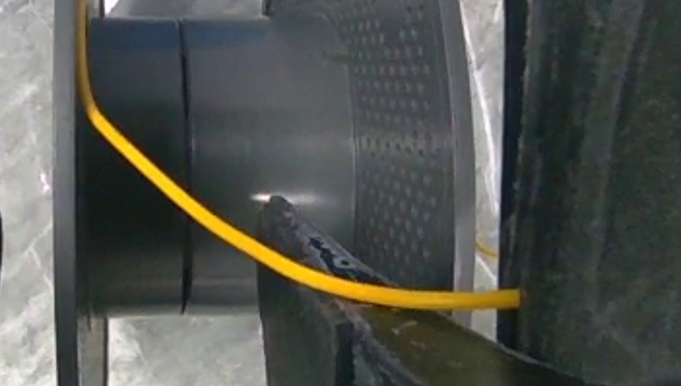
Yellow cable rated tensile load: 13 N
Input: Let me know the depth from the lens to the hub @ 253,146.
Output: about 0.196 metres
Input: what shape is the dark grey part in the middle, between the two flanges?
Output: Cylindrical
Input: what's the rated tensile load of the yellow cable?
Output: 13 N
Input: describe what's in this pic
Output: A yellow cable runs across a dark grey spool with a perforated flange, with dark gripper parts in the foreground and a grey marbled surface behind.
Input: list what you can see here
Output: A dark spool, a yellow cable, dark gripper parts and a grey marbled surface.
